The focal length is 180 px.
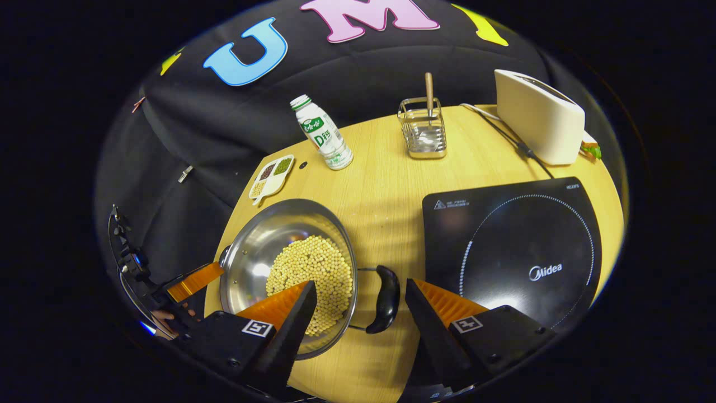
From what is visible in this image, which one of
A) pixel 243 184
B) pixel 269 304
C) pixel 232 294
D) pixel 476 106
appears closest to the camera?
pixel 269 304

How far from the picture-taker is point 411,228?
250 millimetres

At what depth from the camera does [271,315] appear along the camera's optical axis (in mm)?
82

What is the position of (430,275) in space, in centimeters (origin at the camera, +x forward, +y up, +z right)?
(15.9, -7.9, 7.2)

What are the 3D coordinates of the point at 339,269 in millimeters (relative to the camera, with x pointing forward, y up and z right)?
(234, -99, -26)

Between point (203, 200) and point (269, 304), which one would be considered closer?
point (269, 304)

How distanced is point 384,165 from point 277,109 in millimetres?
518

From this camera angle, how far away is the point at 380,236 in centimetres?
26.3

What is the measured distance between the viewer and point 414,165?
12.73 inches

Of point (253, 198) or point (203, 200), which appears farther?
point (203, 200)

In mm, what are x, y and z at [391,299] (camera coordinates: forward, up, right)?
(136, -93, 28)

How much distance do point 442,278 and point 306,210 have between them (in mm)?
209

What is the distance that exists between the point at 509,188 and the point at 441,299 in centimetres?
17.6

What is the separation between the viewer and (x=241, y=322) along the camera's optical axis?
0.060 m

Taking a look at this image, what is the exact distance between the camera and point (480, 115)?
0.344m

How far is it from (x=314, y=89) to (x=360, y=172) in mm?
443

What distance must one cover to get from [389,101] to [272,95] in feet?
1.399

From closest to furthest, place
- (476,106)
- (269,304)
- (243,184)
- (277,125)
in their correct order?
(269,304)
(476,106)
(277,125)
(243,184)

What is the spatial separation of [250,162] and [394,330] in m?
0.831

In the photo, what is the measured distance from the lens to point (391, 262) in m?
0.231

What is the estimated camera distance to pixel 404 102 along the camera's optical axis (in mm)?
311

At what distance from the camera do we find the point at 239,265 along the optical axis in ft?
0.852
